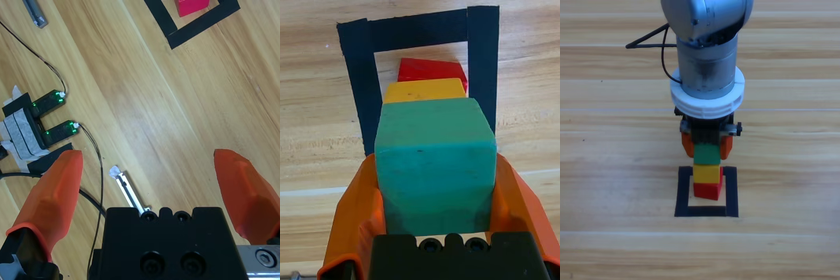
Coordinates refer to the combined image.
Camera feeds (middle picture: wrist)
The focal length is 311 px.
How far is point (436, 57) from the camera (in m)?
0.206
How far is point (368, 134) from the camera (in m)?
0.237
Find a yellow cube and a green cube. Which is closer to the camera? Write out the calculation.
Yellow cube: pixel (424, 90), depth ≈ 15.7 cm
Green cube: pixel (434, 167), depth ≈ 10.8 cm
Depths: 10.8 < 15.7
Closer: green cube
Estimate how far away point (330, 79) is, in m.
0.215
